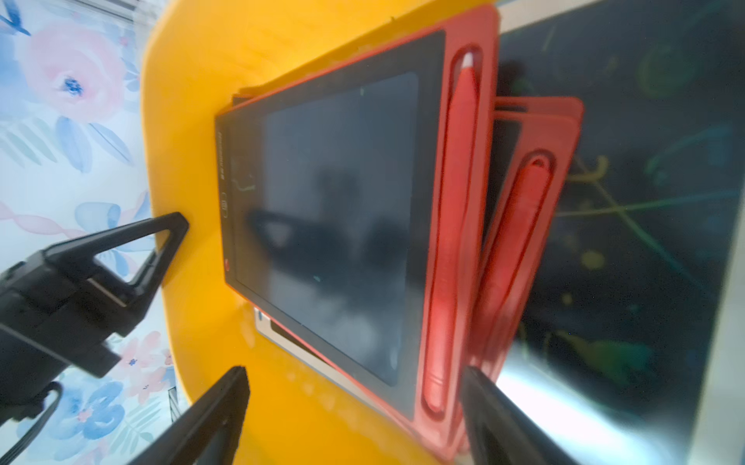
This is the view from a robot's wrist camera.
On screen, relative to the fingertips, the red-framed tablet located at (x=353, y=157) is higher.
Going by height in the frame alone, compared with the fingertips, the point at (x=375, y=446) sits lower.
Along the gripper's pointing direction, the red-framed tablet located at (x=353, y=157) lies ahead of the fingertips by 6.0cm.
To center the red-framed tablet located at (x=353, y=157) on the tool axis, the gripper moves 0.3cm left and 6.3cm up.
